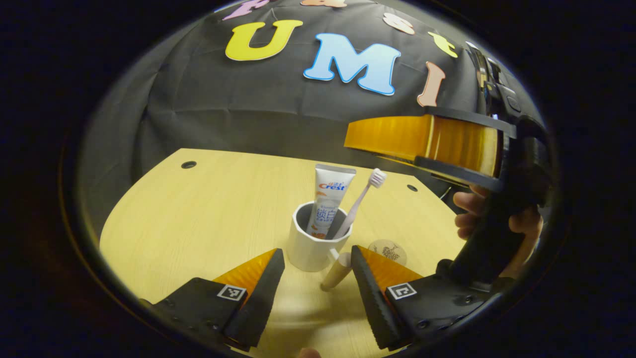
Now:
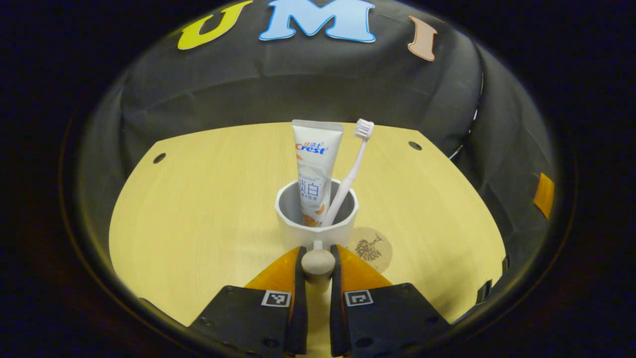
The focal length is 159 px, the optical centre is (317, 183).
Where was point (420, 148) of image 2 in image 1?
[416, 190]
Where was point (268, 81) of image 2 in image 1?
[304, 121]
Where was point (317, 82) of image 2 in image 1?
[342, 129]
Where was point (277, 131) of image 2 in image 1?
[305, 165]
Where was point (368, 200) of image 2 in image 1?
[384, 223]
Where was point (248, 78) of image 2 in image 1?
[287, 113]
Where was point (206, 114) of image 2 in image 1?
[240, 136]
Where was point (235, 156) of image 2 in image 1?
[274, 180]
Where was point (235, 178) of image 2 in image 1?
[278, 197]
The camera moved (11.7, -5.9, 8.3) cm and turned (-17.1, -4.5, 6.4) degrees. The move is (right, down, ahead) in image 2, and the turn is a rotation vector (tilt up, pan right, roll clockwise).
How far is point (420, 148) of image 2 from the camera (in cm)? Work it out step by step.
Match in image 1: (416, 190)
Lens distortion: too large to triangulate
Depth by eye ≈ 52.0 cm
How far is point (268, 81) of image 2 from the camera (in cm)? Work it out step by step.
Match in image 1: (304, 121)
Lens distortion: too large to triangulate
Depth by eye ≈ 42.6 cm
